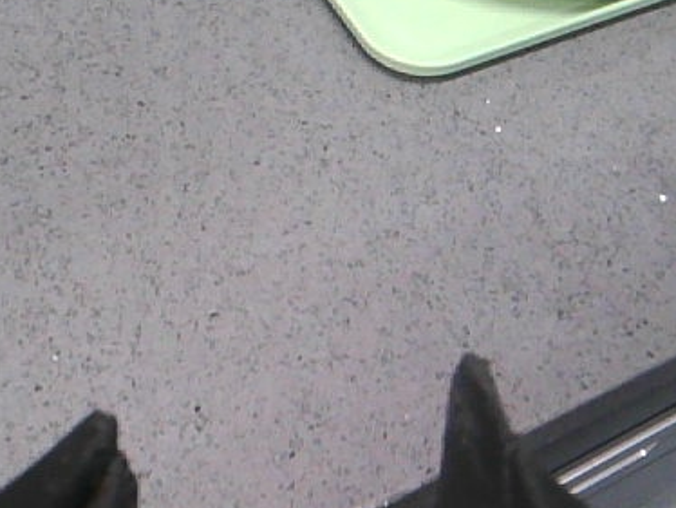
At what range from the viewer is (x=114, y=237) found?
37.3cm

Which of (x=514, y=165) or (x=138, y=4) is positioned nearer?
(x=514, y=165)

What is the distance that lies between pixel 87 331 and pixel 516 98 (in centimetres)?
23.3

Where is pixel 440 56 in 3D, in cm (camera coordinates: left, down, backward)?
(-5.1, -9.8, -44.6)

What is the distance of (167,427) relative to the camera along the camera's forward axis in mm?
326

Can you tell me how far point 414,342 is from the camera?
35.7 centimetres

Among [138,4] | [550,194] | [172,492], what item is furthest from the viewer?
[138,4]

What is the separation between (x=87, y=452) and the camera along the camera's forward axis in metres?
0.101

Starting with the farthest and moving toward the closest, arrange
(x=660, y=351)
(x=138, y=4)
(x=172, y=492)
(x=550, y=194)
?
1. (x=138, y=4)
2. (x=550, y=194)
3. (x=660, y=351)
4. (x=172, y=492)

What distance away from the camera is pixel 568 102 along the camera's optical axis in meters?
0.441

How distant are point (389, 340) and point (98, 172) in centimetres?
15.0

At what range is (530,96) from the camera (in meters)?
0.441

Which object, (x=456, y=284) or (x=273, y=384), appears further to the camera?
(x=456, y=284)

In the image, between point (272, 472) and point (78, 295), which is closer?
point (272, 472)

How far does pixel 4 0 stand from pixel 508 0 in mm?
259

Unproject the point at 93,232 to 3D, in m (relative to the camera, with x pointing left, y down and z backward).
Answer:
(0.104, -0.009, -0.373)

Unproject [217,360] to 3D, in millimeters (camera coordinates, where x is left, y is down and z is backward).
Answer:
(47, 42, -344)

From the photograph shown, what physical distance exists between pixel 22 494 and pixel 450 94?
37.2 centimetres

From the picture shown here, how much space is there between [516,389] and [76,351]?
17.2 cm

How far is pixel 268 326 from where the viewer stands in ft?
1.166

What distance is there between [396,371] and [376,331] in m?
0.019

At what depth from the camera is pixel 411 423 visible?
0.336m

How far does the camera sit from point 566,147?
0.424 meters
